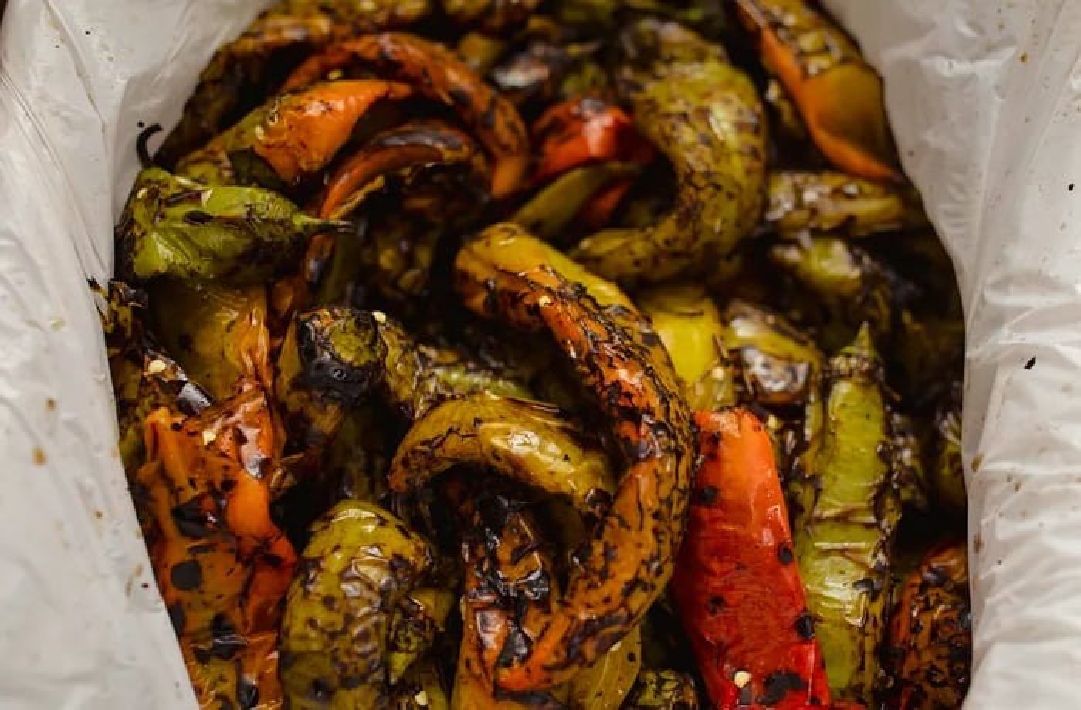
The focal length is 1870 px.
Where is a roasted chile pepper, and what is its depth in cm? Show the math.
Pixel: (637, 432)
Edge pixels: (558, 270), (618, 641)
Size in pixels = √((618 - 558)² + (641 - 270)²) = 376 px
Real size ≈ 10.2 cm
Depth = focal length × real size / size in pixels = 1870 × 10.2 / 376 = 50.7 cm
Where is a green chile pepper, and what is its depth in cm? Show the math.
Pixel: (851, 524)
Edge pixels: (845, 696), (860, 329)
Size in pixels = √((860 - 845)² + (696 - 329)²) = 367 px
Real size ≈ 11.3 cm
Depth = focal length × real size / size in pixels = 1870 × 11.3 / 367 = 57.6 cm
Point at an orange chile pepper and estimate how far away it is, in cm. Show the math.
Pixel: (433, 85)
Edge pixels: (334, 45), (528, 144)
Size in pixels = √((528 - 334)² + (144 - 45)²) = 218 px
Real size ≈ 7.1 cm
Depth = focal length × real size / size in pixels = 1870 × 7.1 / 218 = 60.9 cm
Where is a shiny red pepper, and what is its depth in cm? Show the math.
Pixel: (589, 144)
Edge pixels: (556, 104), (623, 195)
Size in pixels = √((623 - 556)² + (195 - 104)²) = 113 px
Real size ≈ 3.8 cm
Depth = focal length × real size / size in pixels = 1870 × 3.8 / 113 = 62.9 cm
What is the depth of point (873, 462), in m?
0.582
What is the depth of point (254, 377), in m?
0.554
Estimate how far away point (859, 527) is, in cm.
57.2
